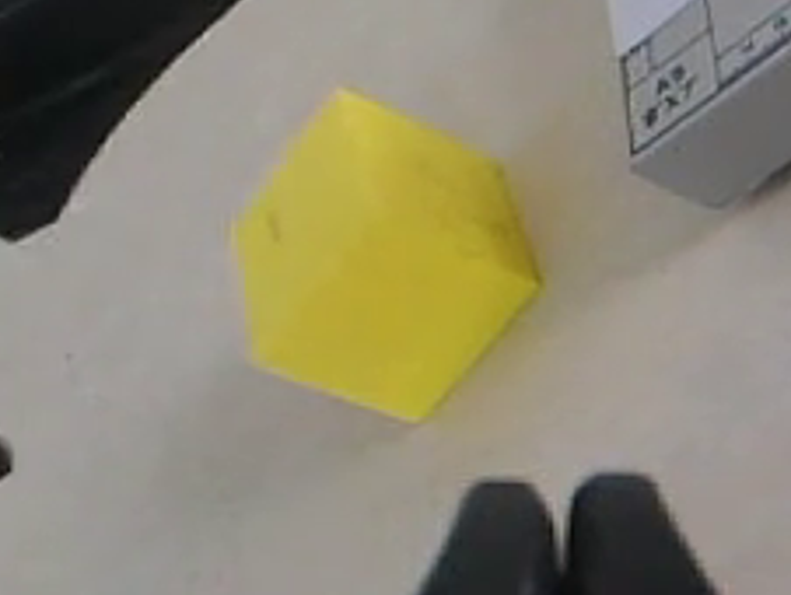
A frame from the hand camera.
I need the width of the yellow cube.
8.1cm.
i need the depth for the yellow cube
46.9cm.
